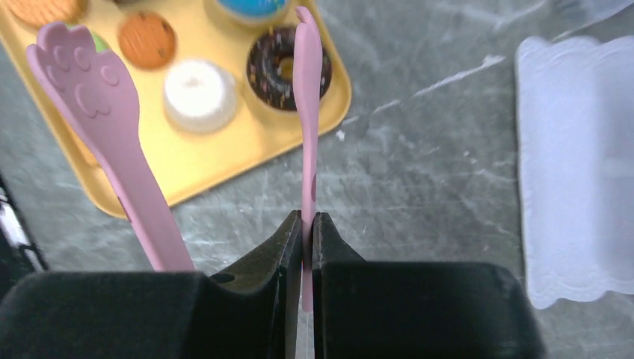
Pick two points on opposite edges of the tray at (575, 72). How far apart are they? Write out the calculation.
True size ≈ 24.7 cm
Edge pixels: (574, 37), (574, 300)
Size in the image = 300 - 37 = 263 px
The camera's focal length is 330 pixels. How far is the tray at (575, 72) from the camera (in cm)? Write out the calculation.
Distance = focal length × true size / size in the image = 330 × 24.7 / 263 = 31.0 cm
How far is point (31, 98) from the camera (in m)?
0.24
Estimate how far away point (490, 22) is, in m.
0.30
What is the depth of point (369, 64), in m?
0.29
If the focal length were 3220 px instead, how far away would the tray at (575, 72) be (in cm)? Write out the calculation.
Distance = focal length × true size / size in the image = 3220 × 24.7 / 263 = 302.4 cm
